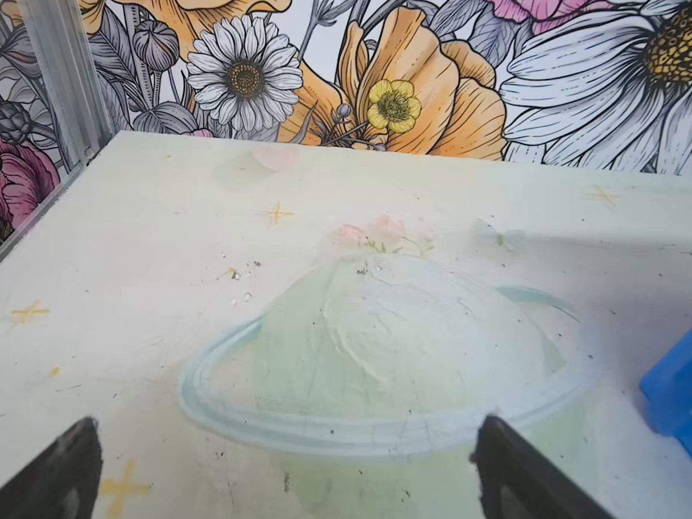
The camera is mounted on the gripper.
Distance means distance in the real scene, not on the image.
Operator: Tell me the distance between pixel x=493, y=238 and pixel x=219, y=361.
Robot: Somewhere around 246mm.
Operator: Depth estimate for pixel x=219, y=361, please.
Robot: Close to 232mm.
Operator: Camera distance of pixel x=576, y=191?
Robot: Depth: 420mm.
